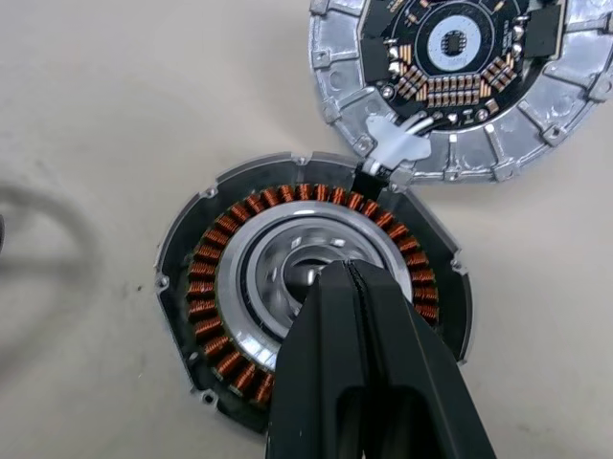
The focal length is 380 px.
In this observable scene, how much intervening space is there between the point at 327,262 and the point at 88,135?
0.410 feet

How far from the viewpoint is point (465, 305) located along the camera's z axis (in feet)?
0.366

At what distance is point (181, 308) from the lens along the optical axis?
0.105 meters

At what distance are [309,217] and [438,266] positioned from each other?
4.5 centimetres

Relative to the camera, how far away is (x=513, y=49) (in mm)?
116

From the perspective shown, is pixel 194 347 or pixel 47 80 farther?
pixel 47 80

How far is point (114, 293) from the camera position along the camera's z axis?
13.0cm

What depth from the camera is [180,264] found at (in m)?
0.112

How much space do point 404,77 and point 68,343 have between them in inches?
5.52

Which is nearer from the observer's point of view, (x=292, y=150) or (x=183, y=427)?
(x=183, y=427)

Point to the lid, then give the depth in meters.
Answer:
(335, 66), 0.126 meters

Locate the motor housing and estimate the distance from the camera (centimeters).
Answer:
[206, 276], 11.3 centimeters

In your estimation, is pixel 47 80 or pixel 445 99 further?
pixel 47 80

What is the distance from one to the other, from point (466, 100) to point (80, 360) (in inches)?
5.88

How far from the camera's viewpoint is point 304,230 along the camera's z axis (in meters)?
0.123

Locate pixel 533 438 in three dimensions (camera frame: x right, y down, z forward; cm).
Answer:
(7.4, 6.7, 11.9)

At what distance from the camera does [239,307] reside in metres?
0.108

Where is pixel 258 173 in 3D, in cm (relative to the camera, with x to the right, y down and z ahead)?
(-1.5, -1.9, 13.0)

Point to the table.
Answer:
[114, 114]

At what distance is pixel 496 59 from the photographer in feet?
0.386
